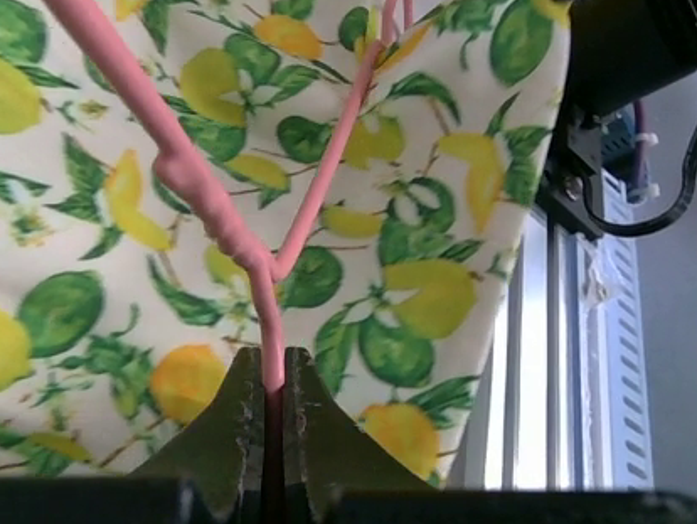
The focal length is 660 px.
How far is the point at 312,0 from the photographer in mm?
218

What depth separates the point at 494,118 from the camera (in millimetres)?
187

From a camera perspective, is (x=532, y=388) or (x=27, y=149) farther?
(x=532, y=388)

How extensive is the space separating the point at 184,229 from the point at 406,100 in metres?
0.08

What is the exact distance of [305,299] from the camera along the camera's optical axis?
0.632ft

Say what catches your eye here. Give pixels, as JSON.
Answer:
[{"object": "hanger", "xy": [162, 133]}]

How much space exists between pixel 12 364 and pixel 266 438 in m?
0.07

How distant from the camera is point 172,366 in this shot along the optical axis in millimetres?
165

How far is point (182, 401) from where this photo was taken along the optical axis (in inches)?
6.43

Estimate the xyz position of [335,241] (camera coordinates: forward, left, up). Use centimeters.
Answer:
(20.0, 0.4, 0.6)

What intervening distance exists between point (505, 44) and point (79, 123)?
117mm

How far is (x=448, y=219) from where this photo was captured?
0.19 meters

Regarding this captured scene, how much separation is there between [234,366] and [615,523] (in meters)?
0.10

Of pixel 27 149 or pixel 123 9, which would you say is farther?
pixel 123 9

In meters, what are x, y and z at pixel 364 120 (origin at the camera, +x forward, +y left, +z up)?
(0.210, -0.005, 0.044)

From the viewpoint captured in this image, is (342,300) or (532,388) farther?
(532,388)

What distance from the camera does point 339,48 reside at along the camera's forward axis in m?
0.22

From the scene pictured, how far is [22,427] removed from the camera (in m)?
0.14
